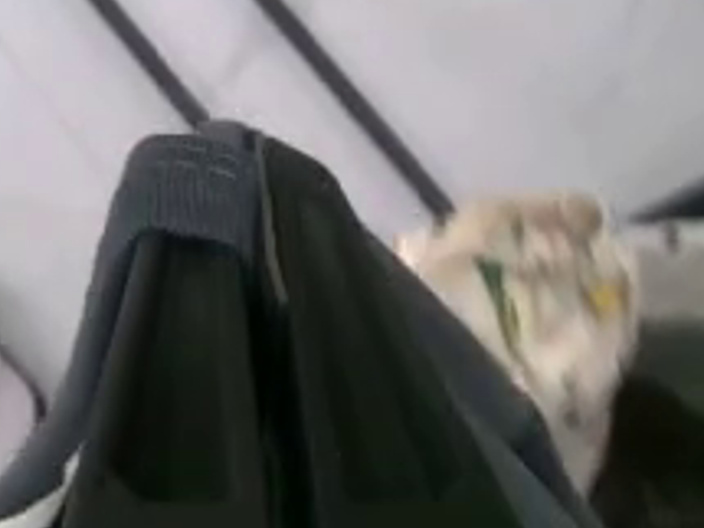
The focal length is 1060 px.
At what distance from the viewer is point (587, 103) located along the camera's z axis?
3.871 feet

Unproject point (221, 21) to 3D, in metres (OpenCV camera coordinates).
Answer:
(-0.131, -0.241, 1.035)

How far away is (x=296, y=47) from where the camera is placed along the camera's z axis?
105.4 cm

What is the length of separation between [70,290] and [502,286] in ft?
1.676

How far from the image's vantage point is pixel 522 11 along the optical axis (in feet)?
3.875

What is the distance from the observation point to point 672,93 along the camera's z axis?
122.6cm

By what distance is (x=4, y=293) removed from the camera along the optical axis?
886mm

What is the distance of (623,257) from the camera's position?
48.6 cm

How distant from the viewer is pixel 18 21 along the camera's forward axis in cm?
95.1

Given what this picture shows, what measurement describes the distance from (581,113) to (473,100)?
124 millimetres

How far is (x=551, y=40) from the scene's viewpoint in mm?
1185

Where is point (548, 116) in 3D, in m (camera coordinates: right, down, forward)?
(0.198, -0.156, 1.157)

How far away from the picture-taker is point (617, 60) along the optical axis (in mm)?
1209

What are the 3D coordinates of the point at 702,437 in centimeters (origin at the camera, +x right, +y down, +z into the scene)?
(26.8, 13.4, 90.5)
